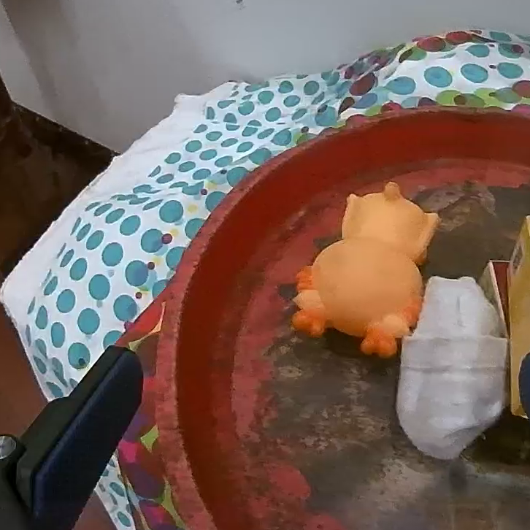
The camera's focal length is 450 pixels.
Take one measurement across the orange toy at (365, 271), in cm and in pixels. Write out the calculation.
Actual size ≈ 7.4 cm
Edges: (345, 333), (395, 183)
Size in pixels = √((395 - 345)² + (333 - 183)²) = 158 px
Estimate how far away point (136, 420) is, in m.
0.186
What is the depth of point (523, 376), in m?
0.103
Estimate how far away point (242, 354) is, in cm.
20.9
